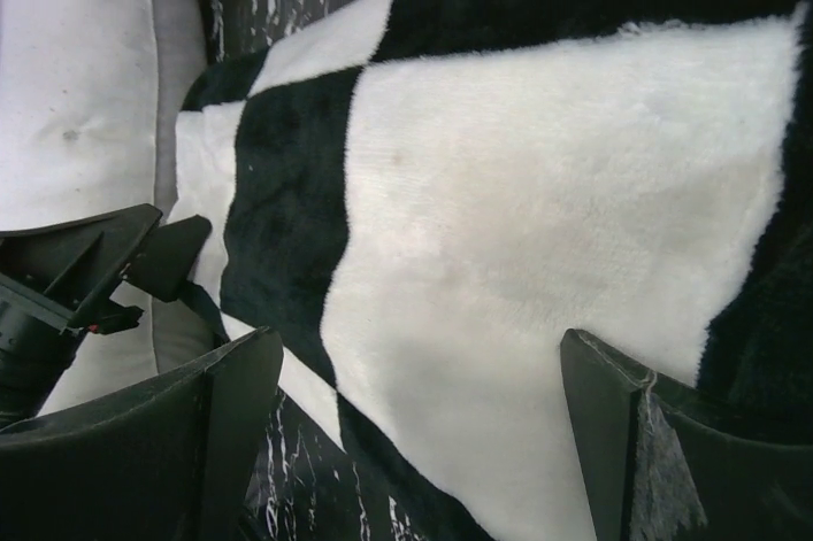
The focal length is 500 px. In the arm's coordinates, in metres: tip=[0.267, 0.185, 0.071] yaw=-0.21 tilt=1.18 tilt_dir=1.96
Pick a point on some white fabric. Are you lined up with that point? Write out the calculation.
White fabric: pixel (564, 183)
Going straight down, the gripper lands at: (475, 334)
Offset right in the picture ≈ 0.032 m
Offset up in the picture ≈ 0.045 m
Picture right, in the arm's axes = (cos(yaw), sin(yaw)) = (cos(-0.21), sin(-0.21)) = (0.978, -0.208)
Picture up, in the arm's axes = (-sin(yaw), cos(yaw)) = (0.208, 0.978)
Move = offset right × picture right + offset up × picture up = 0.032 × (0.978, -0.208) + 0.045 × (0.208, 0.978) = (0.041, 0.037) m
Goal = tip + move = (0.267, 0.185) + (0.041, 0.037) = (0.308, 0.222) m
Length of the move = √(0.041² + 0.037²) = 0.055 m
Lined up (within 0.02 m)? 0.055 ≥ 0.02, so no
